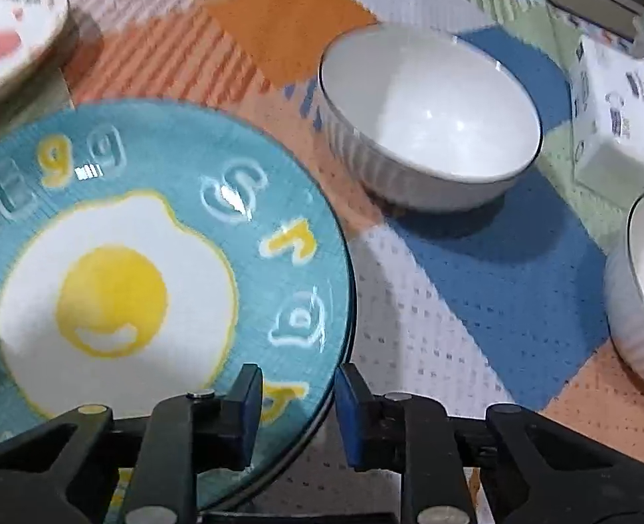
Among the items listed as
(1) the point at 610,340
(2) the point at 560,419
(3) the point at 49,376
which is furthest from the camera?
(1) the point at 610,340

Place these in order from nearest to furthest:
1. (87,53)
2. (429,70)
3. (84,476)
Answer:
(84,476)
(429,70)
(87,53)

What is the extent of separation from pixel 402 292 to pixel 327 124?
9.0 centimetres

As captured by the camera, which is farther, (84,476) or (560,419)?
(560,419)

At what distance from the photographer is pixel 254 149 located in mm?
226

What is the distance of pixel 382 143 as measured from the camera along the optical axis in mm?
285

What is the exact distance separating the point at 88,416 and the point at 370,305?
16.8 cm

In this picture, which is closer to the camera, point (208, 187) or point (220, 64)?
point (208, 187)

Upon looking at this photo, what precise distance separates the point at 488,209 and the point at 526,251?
3.4 cm

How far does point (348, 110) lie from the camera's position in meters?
0.27

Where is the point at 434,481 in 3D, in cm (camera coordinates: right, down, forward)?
(1.7, 3.2, 6.7)

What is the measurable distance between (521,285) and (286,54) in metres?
0.22

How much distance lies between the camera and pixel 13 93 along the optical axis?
0.28m

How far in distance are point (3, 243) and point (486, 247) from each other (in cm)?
25.1

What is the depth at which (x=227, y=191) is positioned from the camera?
0.749ft

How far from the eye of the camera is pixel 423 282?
0.813 ft

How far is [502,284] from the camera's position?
0.26m

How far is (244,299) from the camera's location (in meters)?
0.21

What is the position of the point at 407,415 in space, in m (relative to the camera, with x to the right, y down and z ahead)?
(0.016, 0.029, 0.090)

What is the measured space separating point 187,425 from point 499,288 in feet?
0.68

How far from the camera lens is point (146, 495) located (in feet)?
0.20

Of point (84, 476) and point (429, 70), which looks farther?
point (429, 70)

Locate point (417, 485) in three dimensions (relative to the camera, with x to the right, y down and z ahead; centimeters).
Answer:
(1.4, 3.2, 6.5)
